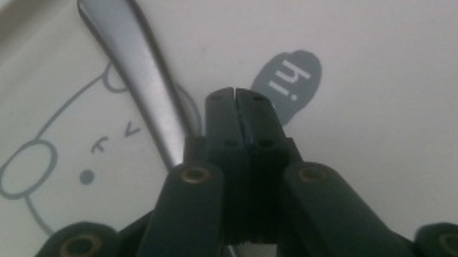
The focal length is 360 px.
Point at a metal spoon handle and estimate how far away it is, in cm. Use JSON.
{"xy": [134, 64], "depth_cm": 11.7}
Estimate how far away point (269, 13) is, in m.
0.124
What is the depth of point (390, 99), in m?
0.116
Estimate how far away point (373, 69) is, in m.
0.119
